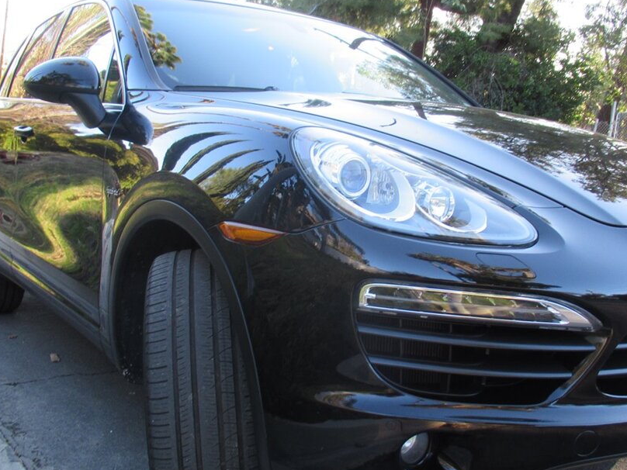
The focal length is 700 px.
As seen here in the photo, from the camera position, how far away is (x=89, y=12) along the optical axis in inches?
126

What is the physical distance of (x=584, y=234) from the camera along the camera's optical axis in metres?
1.57

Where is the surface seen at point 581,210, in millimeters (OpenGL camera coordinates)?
(645, 59, -1656)

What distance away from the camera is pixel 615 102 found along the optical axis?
16.5 meters

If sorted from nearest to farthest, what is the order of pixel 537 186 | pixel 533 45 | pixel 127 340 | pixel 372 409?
1. pixel 372 409
2. pixel 537 186
3. pixel 127 340
4. pixel 533 45

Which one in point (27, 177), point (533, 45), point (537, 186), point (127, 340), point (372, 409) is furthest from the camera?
point (533, 45)

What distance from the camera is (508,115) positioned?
104 inches

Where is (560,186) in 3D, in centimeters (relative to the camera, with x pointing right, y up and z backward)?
(63, 12, -176)

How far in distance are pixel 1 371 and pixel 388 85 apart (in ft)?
7.23

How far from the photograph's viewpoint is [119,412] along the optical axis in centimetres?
289

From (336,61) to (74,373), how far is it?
1.88m

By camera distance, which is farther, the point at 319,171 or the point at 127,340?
the point at 127,340

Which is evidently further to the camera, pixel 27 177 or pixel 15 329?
pixel 15 329

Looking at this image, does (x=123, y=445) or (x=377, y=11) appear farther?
(x=377, y=11)

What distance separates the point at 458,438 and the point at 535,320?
0.97 feet

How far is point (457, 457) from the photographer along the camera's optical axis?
4.93ft

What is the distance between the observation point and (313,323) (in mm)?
1521

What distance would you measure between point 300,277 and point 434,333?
0.32 m

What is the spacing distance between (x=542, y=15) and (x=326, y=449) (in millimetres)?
16621

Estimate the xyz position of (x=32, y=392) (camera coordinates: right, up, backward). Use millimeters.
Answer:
(-1204, -679, -3064)

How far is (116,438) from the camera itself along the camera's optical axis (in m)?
2.67

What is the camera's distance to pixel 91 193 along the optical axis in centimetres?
249

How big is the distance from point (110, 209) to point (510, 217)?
1330 millimetres
